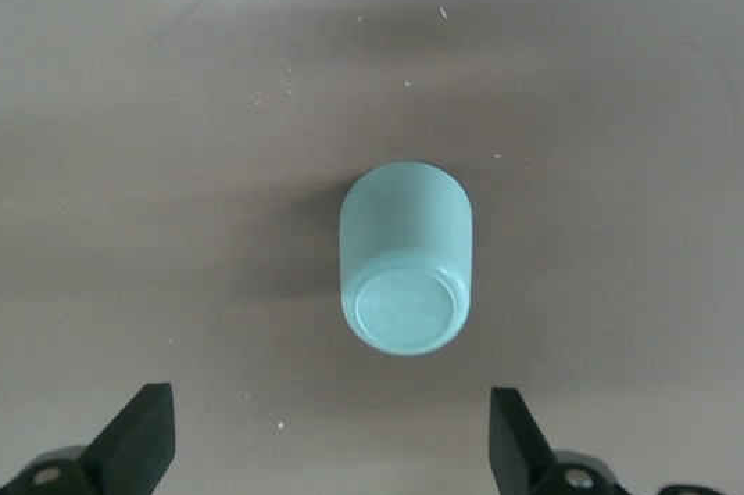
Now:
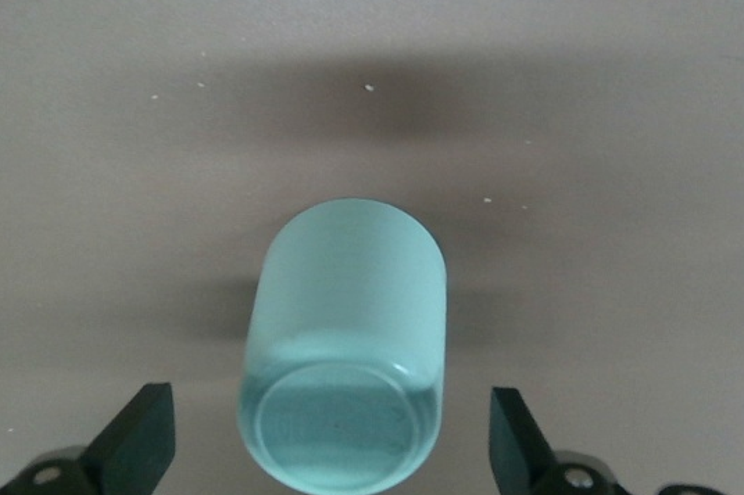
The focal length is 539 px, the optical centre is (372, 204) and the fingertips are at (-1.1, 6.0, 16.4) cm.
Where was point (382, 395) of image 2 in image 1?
[432, 287]
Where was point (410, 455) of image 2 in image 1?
[451, 324]
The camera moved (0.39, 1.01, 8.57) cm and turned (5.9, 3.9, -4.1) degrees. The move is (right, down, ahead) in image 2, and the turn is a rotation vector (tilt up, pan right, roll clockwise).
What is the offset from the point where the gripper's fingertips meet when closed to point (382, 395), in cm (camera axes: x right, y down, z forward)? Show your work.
Match in image 1: (432, 287)
Lens distortion: small
Corrected for the turn = (432, 287) rotated by (-5.9, -3.9, 4.1) degrees = (388, 347)
Disparity in y = 347 - 395 = -48 px
Pixels from centre = 347 - 204 = 143 px
Depth = (focal length * move down - pixels from centre * move ahead) / disparity = (539 * 1.01 - 143 * 8.57) / (-48) = (544.39 - 1225.51) / (-48) = -681.12 / (-48) = 14.2 cm
Right of the camera = (x - centre x) * depth / focal length = (382 - 372) * 14.2 / 539 = 0.3 cm
Down from the camera = (y - centre y) * depth / focal length = (395 - 204) * 14.2 / 539 = 5.0 cm
From the fingertips = (right, down, depth) - fingertips = (0.3, 5.0, 14.2) - (-1.1, 6.0, 16.4) = (1.4, -1.0, -2.2) cm
Would the fingertips close on that exact spot? maybe
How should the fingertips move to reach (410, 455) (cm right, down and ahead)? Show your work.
Match in image 1: (451, 324)
Lens distortion: small
Corrected for the turn = (451, 324) rotated by (-5.9, -3.9, 4.1) degrees = (405, 387)
Disparity in y = 387 - 455 = -68 px
Pixels from centre = 387 - 204 = 183 px
Depth = (focal length * move down - pixels from centre * move ahead) / disparity = (539 * 1.01 - 183 * 8.57) / (-68) = (544.39 - 1568.31) / (-68) = -1023.92 / (-68) = 15.1 cm
Right of the camera = (x - centre x) * depth / focal length = (410 - 372) * 15.1 / 539 = 1.1 cm
Down from the camera = (y - centre y) * depth / focal length = (455 - 204) * 15.1 / 539 = 7.0 cm
From the fingertips = (right, down, depth) - fingertips = (1.1, 7.0, 15.1) - (-1.1, 6.0, 16.4) = (2.2, 1.0, -1.3) cm
Would the fingertips close on that exact spot? maybe
